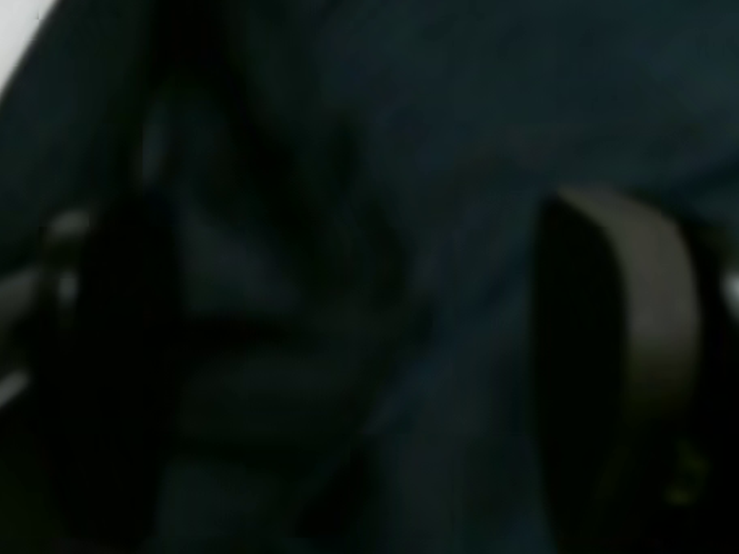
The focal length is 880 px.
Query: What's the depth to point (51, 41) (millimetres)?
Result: Roughly 138 millimetres
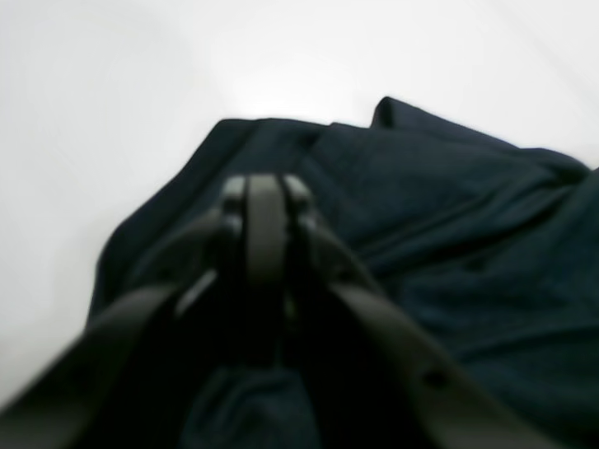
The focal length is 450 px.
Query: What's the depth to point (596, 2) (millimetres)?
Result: Roughly 407 millimetres
